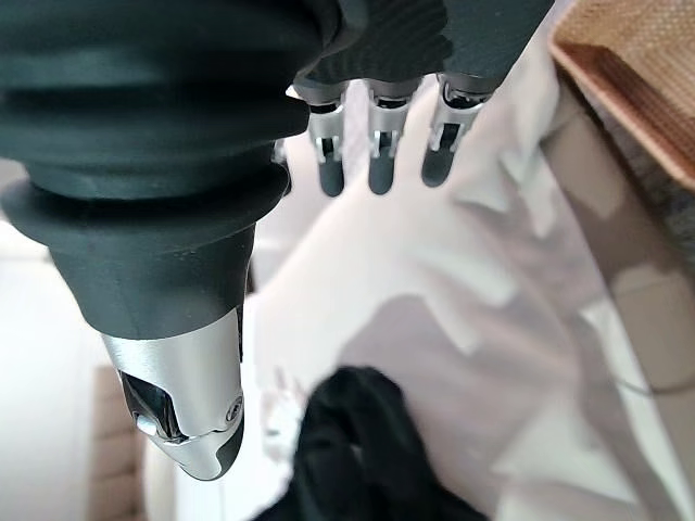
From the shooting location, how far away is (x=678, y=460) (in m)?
0.297

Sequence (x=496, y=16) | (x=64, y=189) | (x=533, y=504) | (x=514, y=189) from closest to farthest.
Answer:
1. (x=64, y=189)
2. (x=496, y=16)
3. (x=533, y=504)
4. (x=514, y=189)

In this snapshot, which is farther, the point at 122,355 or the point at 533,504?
the point at 533,504

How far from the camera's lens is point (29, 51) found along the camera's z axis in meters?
0.038

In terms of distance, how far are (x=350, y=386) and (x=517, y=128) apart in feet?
1.179

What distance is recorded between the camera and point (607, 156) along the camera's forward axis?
378 mm

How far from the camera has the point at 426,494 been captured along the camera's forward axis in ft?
0.956

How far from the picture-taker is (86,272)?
50 millimetres

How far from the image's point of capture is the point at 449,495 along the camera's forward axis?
29.9cm

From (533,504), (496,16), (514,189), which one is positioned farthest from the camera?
(514,189)

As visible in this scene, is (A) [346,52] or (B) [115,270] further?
(A) [346,52]

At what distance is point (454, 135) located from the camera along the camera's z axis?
0.149 meters

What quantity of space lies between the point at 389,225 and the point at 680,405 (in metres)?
0.320

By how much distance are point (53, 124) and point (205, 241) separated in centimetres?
2.2

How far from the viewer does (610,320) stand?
1.131ft

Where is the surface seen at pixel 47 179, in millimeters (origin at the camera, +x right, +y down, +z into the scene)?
(-38, -13, 46)

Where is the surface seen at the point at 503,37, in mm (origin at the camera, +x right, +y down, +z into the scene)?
(41, -57, 82)

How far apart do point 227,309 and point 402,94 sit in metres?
0.111

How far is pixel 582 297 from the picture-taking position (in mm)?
360

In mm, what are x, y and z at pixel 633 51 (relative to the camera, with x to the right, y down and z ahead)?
(361, -268, 400)

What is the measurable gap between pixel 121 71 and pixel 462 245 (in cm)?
36.8

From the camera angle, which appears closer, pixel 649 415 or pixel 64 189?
pixel 64 189

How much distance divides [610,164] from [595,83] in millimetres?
104
